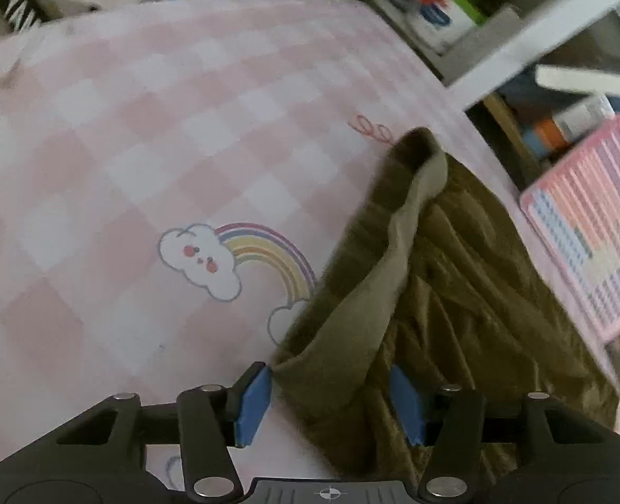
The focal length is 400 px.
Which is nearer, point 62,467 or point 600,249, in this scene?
point 62,467

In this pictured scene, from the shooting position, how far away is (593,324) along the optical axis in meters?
0.51

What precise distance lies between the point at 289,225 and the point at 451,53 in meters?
0.48

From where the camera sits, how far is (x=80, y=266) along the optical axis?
0.14 meters

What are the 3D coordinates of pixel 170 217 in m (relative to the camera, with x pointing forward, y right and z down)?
(0.172, -0.063, -0.016)

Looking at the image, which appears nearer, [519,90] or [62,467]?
[62,467]

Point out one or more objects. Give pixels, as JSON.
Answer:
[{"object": "garment", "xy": [464, 280]}]

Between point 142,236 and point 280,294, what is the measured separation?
7.1cm

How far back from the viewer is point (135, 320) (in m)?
0.14

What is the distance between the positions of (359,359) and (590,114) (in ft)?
1.61

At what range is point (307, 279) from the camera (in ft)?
0.67

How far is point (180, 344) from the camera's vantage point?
5.91 inches

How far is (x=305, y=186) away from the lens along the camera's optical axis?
0.23 m

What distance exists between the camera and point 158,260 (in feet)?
0.52

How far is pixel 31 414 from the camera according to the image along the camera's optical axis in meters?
0.10

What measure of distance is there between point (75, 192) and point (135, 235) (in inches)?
1.31

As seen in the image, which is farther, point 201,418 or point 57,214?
point 57,214

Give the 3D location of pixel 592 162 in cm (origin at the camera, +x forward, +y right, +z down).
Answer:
(42.8, 37.7, -12.7)
